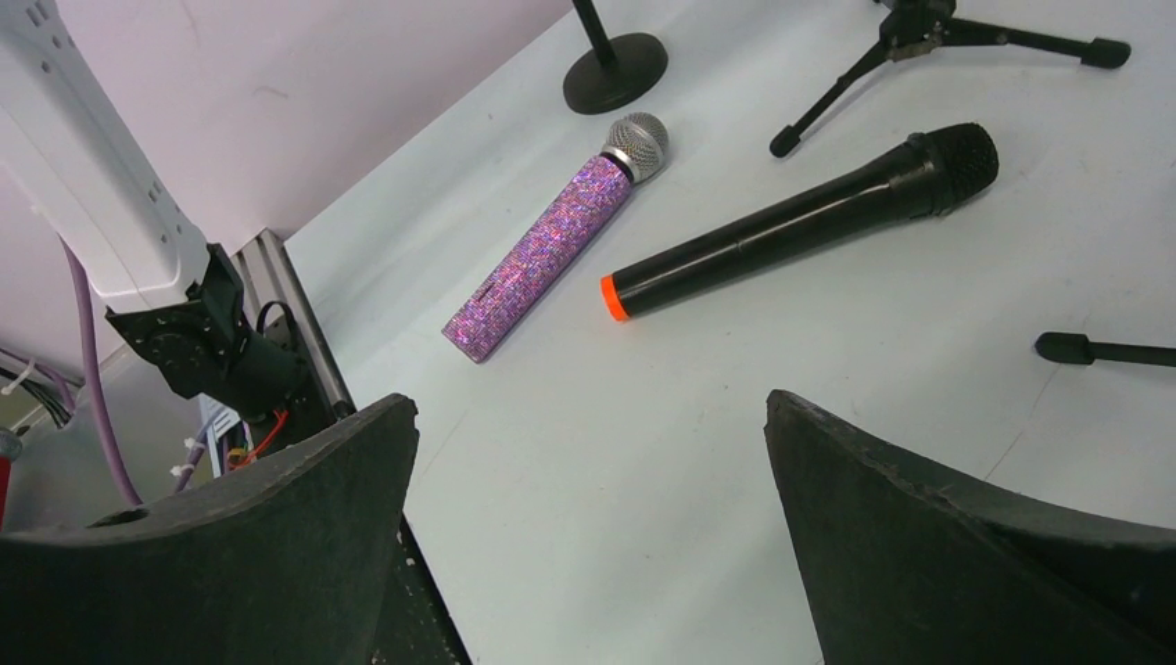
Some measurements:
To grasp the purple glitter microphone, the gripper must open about 1.5 in.
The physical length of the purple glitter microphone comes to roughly 9.2 in.
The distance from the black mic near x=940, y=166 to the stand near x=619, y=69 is 13.7 in.
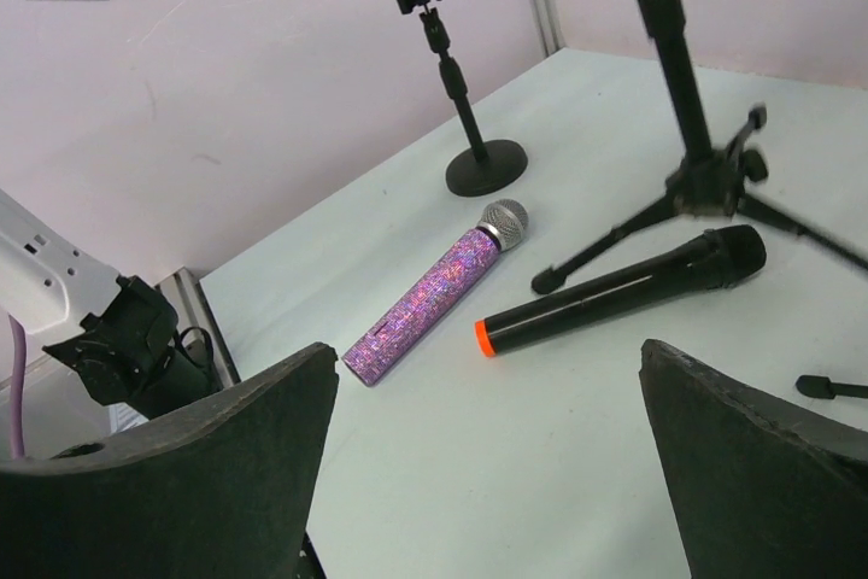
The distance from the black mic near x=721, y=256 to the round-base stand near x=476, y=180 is 13.3 in.
